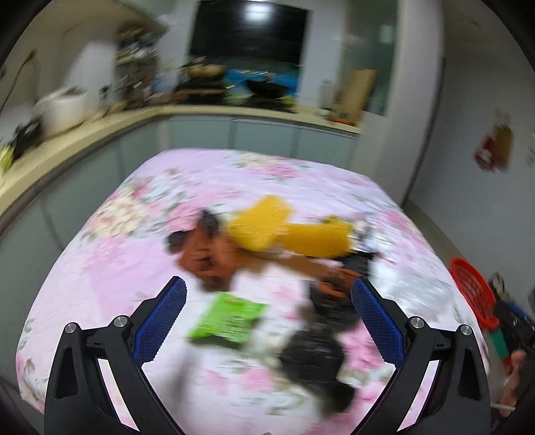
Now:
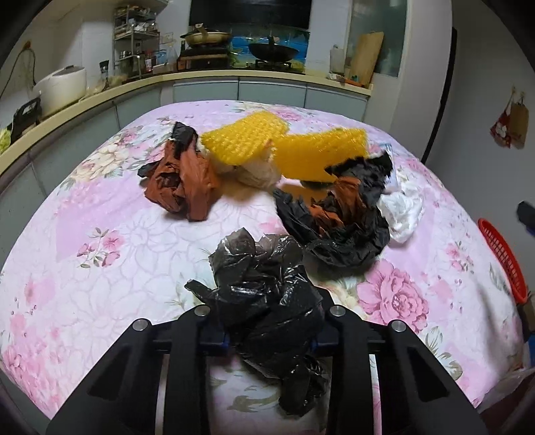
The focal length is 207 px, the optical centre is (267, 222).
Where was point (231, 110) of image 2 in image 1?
[233, 165]
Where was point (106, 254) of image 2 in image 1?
hidden
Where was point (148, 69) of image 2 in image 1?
[146, 98]
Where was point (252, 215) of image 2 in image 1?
[267, 286]
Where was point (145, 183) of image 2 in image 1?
[172, 250]
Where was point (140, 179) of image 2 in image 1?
[166, 245]
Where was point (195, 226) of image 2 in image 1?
[225, 296]
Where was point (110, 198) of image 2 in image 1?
[141, 262]
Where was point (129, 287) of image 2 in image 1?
[184, 345]
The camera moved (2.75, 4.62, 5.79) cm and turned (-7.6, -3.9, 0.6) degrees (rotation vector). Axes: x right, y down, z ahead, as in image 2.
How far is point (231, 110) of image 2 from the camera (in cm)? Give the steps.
Match in image 1: (233, 165)
Lens distortion: too large to triangulate
Estimated depth ≈ 39.5 cm
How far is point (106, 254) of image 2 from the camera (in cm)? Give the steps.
Match in image 1: hidden, so can't triangulate
Estimated depth ≈ 12.2 cm
